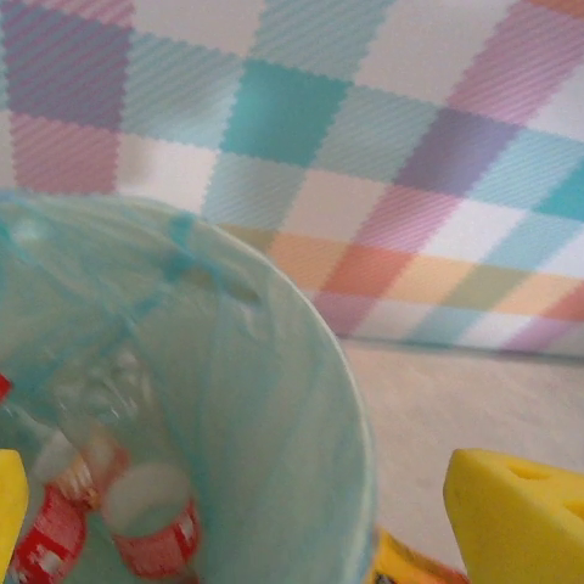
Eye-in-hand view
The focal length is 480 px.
What is the depth gap between the gripper fingertips and the teal-lined cream round bin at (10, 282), along the approach direction only?
1. 0.624 metres 2. 0.200 metres 3. 0.353 metres 4. 1.104 metres
Answer: 2
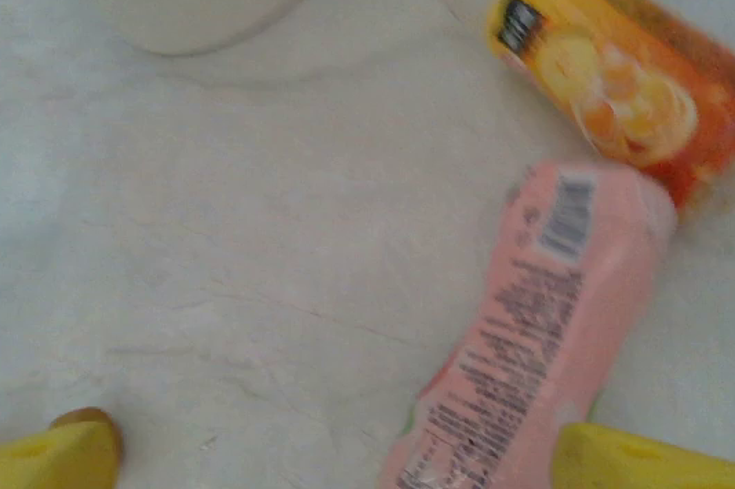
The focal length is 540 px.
What is the depth gap between the gripper fingertips and the orange juice bottle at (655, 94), along the approach direction only?
1. 0.570 metres 2. 0.142 metres 3. 0.284 metres 4. 1.142 metres
Answer: 2
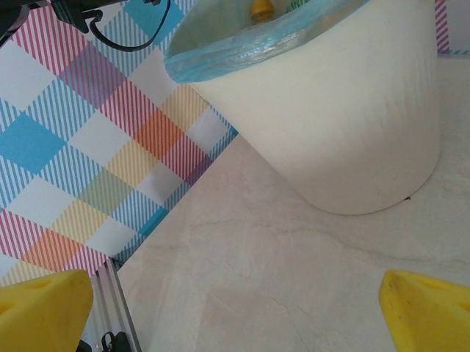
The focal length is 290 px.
What is the depth gap between the gripper fingertips and the bin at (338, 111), along the approach direction only?
1. 0.377 metres 2. 0.177 metres
Answer: 2
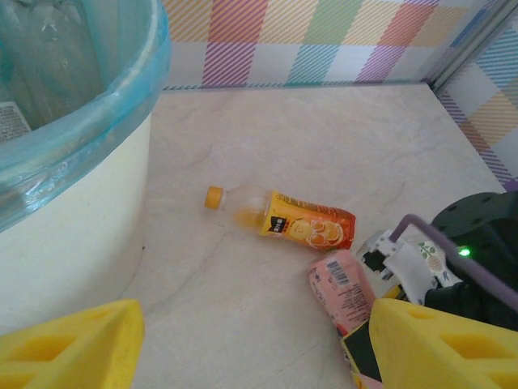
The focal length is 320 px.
What is the depth gap between the gripper fingertips and the bin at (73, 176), along the approach direction only?
1. 0.022 metres 2. 0.042 metres 3. 0.078 metres
Answer: 2
